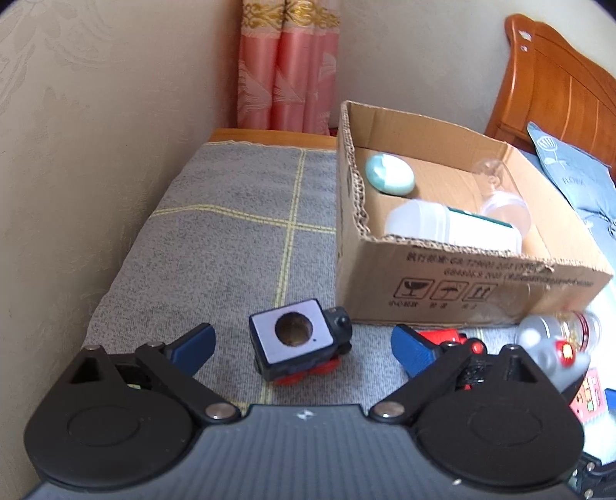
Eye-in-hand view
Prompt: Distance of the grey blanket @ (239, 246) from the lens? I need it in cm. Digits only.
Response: 22.1

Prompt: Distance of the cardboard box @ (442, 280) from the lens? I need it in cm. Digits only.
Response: 14.8

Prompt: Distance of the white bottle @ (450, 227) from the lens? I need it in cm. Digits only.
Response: 14.7

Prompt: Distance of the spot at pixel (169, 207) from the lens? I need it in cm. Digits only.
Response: 24.4

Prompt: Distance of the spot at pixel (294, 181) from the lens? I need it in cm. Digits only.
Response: 28.7

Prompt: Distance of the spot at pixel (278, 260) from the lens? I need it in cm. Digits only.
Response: 21.8

